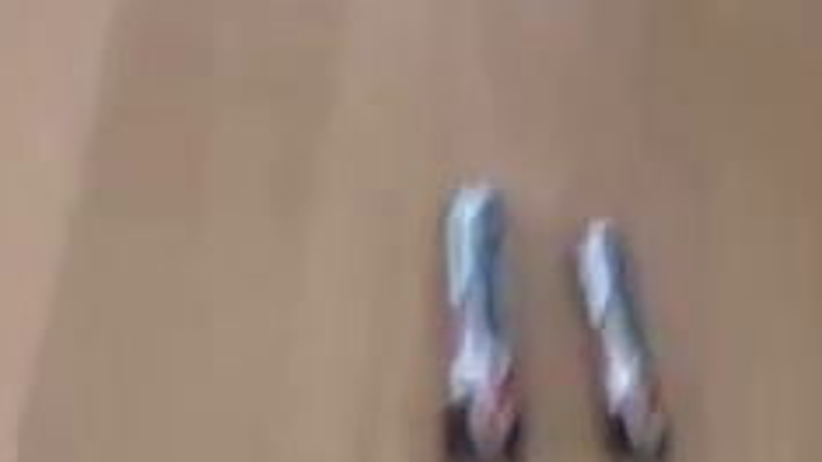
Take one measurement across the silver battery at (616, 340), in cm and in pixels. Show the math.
Real size ≈ 4.5 cm
Edges: (589, 226), (646, 461)
Size in pixels = √((646 − 589)² + (461 − 226)²) = 242 px
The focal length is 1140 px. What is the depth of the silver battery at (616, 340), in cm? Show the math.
Depth = focal length × real size / size in pixels = 1140 × 4.5 / 242 = 21.2 cm
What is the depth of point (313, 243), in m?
0.224
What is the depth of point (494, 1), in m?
0.230
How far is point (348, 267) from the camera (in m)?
0.223
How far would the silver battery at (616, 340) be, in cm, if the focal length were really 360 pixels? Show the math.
Depth = focal length × real size / size in pixels = 360 × 4.5 / 242 = 6.7 cm
